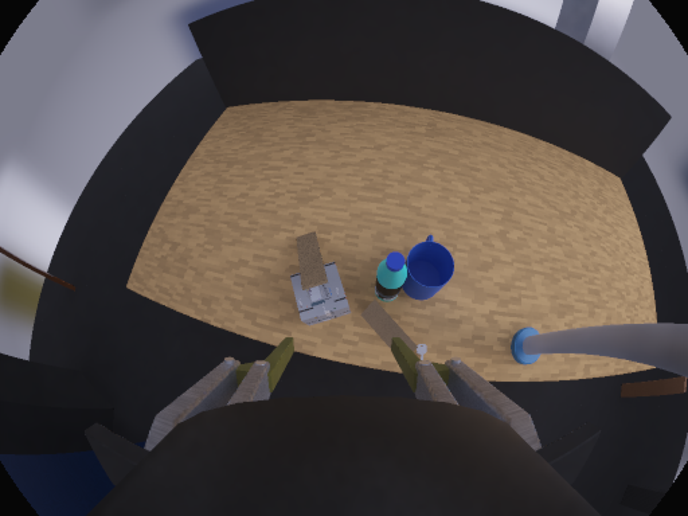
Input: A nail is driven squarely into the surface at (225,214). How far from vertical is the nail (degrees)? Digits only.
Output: 0
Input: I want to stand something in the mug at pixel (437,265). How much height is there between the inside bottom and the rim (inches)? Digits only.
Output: 3.8
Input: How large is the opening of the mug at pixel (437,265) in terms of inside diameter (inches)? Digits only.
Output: 3.7
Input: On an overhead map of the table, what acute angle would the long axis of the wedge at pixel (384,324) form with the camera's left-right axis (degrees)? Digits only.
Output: 51
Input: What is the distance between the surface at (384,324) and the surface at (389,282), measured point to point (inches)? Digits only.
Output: 4.8
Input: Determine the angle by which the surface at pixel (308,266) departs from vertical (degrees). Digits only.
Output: 59
